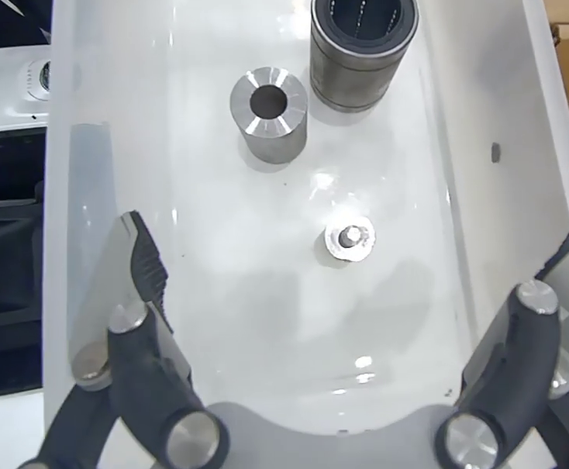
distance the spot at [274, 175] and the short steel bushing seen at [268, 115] 49 millimetres
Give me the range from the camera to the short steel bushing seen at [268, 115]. 187 millimetres
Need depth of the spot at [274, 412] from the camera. 224 millimetres
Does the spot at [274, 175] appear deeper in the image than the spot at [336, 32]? yes
